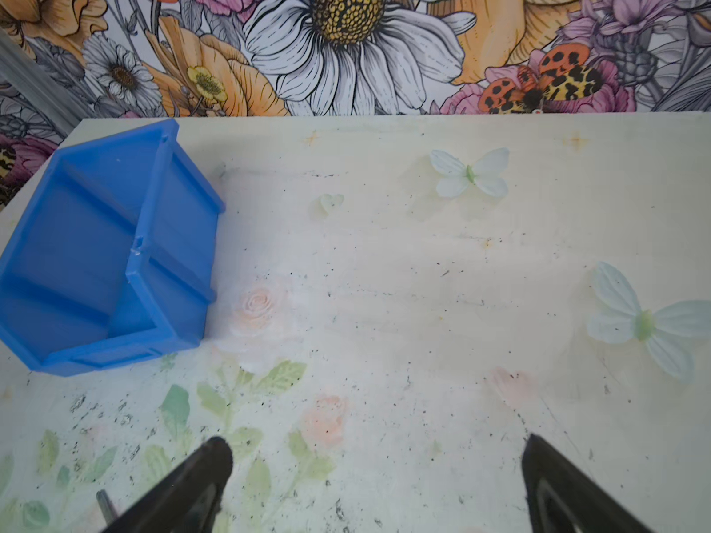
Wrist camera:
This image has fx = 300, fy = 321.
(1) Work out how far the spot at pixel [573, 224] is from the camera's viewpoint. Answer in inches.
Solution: 12.4 inches
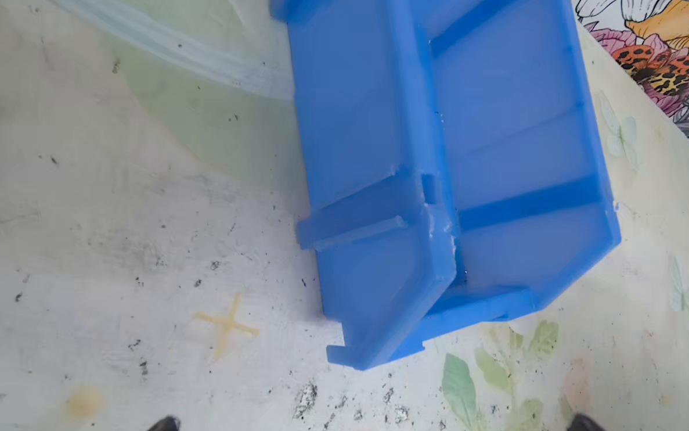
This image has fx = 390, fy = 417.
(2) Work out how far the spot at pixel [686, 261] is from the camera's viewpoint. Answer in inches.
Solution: 21.4 inches
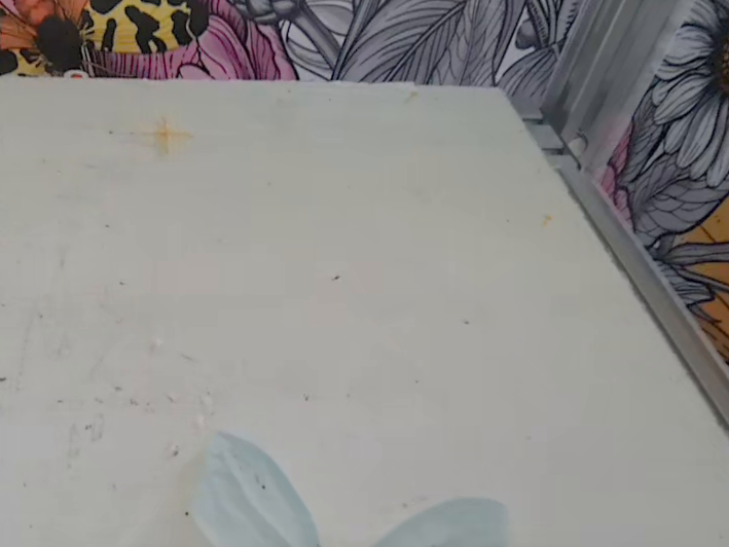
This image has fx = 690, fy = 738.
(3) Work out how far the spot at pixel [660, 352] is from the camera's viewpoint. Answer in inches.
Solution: 11.9 inches
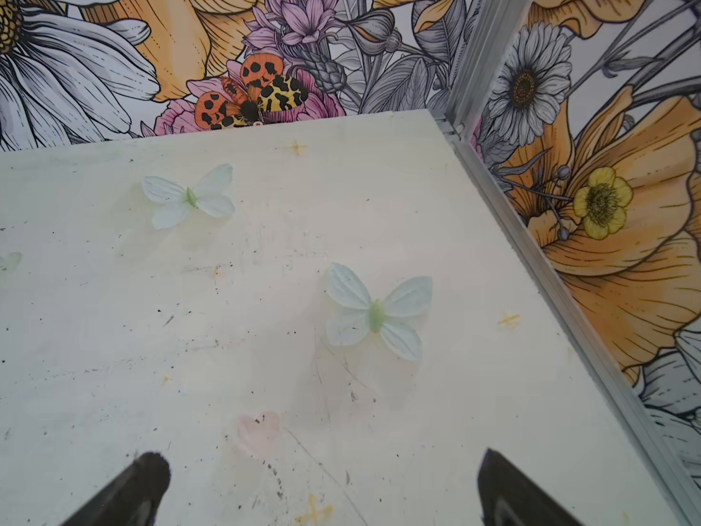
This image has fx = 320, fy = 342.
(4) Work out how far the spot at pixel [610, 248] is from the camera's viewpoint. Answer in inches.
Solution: 13.1 inches
